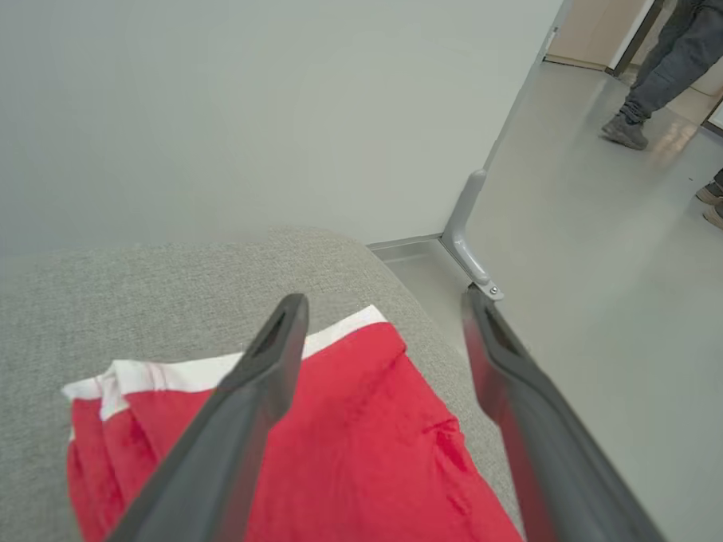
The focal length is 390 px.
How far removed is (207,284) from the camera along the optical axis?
0.267 m

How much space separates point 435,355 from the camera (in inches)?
10.98

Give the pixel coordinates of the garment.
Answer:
(353, 449)

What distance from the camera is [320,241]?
34.1cm

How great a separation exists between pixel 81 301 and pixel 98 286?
1.5 centimetres

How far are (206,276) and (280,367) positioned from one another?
208 mm

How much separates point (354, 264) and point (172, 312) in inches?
5.66

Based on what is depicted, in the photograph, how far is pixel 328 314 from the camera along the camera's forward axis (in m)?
0.275

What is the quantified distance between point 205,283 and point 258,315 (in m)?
0.044

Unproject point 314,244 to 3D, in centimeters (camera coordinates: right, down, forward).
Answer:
(-3.9, -2.3, 33.6)

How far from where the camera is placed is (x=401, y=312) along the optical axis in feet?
0.989

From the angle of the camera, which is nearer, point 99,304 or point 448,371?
point 99,304

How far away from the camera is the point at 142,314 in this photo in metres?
0.236

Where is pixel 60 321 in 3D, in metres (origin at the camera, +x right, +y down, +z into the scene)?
(-0.168, 0.028, 0.220)

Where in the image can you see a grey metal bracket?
[465,206]

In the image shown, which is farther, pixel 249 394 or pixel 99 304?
pixel 99 304

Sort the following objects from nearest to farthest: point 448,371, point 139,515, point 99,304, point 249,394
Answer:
point 139,515
point 249,394
point 99,304
point 448,371

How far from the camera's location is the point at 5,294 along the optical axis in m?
0.225

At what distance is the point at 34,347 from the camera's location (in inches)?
8.06
